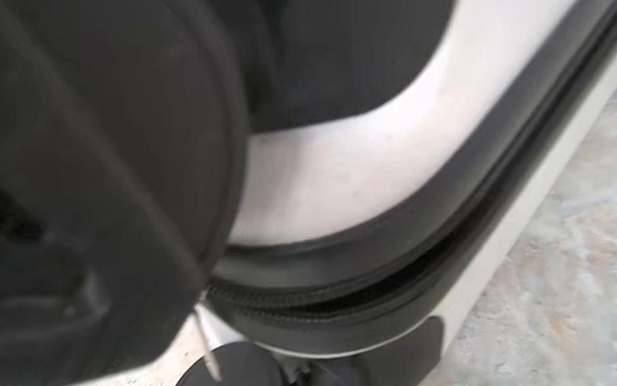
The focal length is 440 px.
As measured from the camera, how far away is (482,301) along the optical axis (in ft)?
0.75

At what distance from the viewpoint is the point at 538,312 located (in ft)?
0.72

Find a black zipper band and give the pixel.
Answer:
(473, 199)

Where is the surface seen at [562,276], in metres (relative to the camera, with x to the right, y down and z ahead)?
(0.125, 0.040, 0.231)

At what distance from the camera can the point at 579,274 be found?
0.23 meters

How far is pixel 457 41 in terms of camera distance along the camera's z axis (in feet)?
0.30

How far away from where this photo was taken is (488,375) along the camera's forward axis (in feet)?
0.67

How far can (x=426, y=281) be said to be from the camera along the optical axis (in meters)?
0.12

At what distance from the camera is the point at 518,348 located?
0.21 metres

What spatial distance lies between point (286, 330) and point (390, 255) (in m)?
0.04

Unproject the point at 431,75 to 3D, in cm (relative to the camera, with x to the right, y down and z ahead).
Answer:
(2.3, -2.1, 8.9)

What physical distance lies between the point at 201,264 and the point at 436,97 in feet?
0.19

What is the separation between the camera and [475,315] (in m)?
0.22
